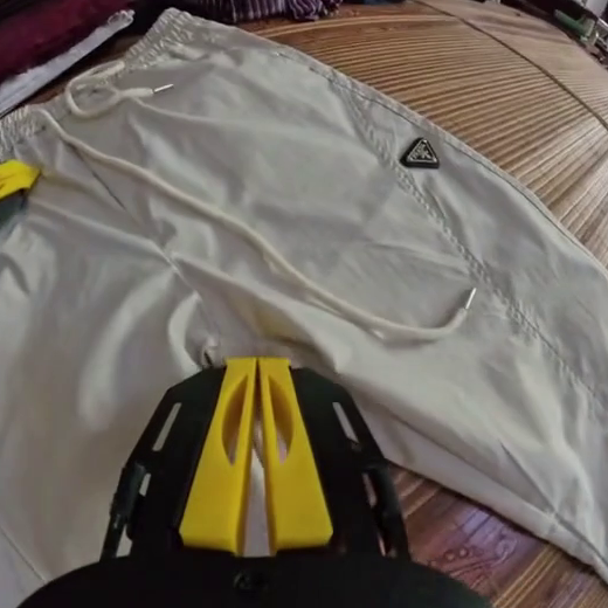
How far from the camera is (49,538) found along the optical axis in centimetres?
15.3

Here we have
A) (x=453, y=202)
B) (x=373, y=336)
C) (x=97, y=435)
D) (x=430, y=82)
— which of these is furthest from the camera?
(x=430, y=82)

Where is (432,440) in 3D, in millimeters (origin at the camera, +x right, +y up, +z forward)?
(93, -94, 219)

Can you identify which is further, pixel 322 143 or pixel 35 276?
pixel 322 143

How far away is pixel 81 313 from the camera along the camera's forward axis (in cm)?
21.9

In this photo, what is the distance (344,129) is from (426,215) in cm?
13.0

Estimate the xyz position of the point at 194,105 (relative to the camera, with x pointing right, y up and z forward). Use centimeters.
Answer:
(-10.8, 21.1, 30.7)

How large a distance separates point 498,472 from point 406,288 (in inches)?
6.26

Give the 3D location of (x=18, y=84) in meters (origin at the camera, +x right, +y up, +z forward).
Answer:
(-0.421, 0.353, 0.325)

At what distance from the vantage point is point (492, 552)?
0.637 ft

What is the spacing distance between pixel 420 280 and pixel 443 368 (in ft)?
0.250

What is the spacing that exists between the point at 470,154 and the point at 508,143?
4.06 inches

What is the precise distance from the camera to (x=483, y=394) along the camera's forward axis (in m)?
0.236

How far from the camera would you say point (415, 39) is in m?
0.505

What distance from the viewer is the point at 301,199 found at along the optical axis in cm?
29.0

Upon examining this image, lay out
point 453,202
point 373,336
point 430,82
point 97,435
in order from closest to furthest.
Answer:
1. point 97,435
2. point 373,336
3. point 453,202
4. point 430,82

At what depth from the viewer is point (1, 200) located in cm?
23.1

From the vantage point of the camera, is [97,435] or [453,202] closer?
[97,435]

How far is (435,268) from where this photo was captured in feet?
0.930

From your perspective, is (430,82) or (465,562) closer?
(465,562)

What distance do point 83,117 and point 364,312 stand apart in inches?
14.39

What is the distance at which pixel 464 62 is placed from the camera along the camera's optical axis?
19.25 inches

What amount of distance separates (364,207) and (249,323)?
15.1 centimetres
